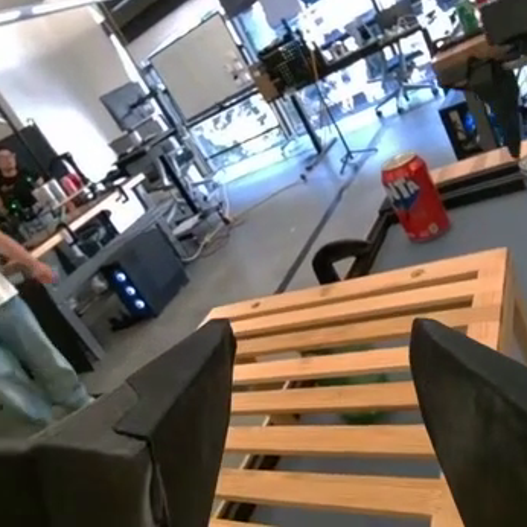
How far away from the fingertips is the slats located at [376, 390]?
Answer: approximately 16.0 cm
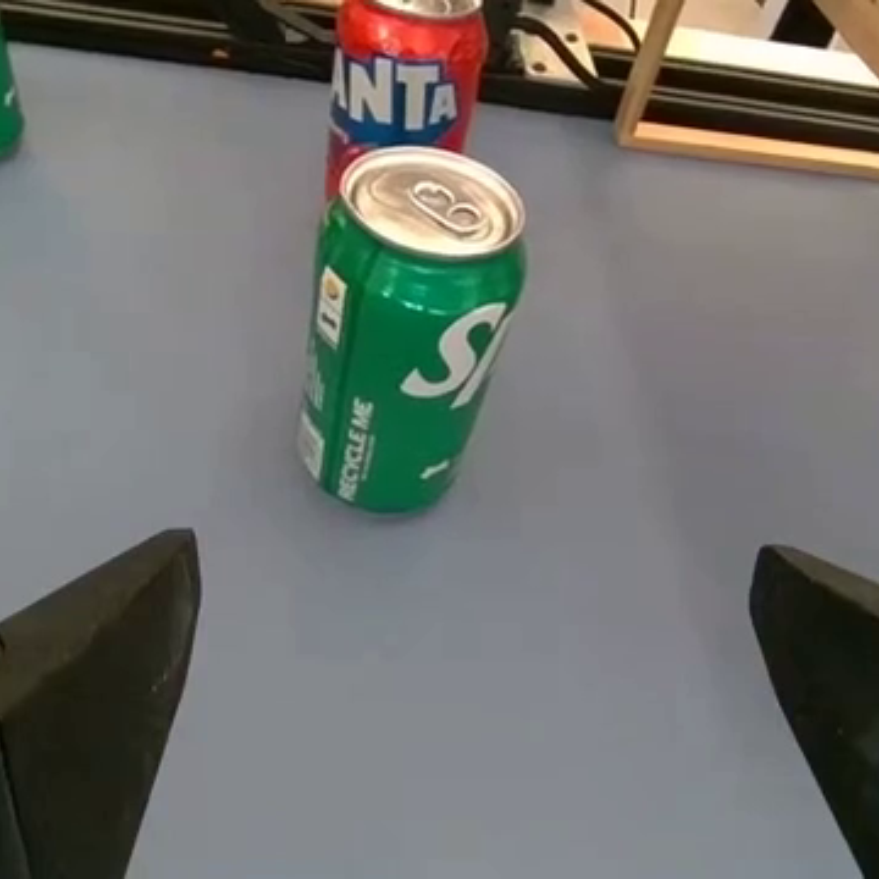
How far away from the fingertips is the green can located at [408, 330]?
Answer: approximately 13.1 cm
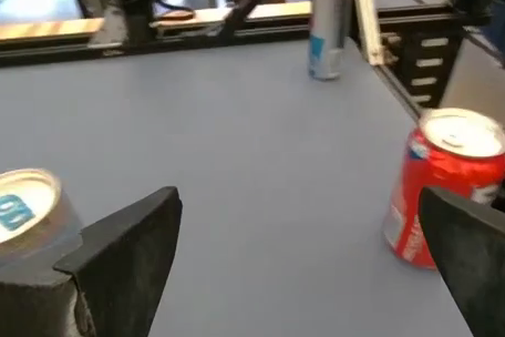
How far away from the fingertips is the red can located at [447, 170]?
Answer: approximately 16.6 cm
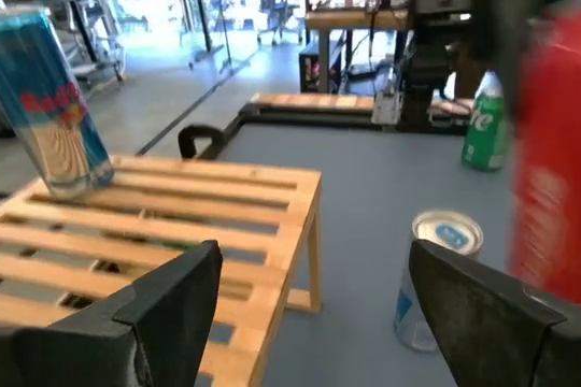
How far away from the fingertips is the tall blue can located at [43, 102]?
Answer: approximately 24.1 cm
